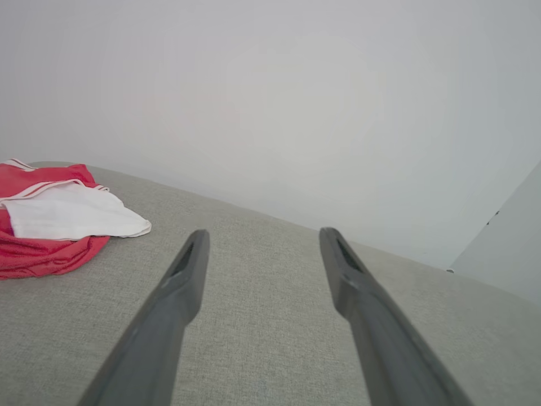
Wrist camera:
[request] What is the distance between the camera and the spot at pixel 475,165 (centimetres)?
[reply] 66.0 cm or so.
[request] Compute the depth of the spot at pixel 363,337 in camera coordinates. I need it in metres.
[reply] Somewhere near 0.068 m.
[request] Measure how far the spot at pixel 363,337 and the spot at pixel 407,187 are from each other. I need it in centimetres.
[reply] My estimate is 68.1 cm.
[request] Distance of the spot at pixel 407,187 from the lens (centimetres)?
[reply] About 67.2 cm from the camera.
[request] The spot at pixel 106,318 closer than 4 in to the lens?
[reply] no
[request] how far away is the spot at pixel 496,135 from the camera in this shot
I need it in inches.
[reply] About 24.7 in from the camera.
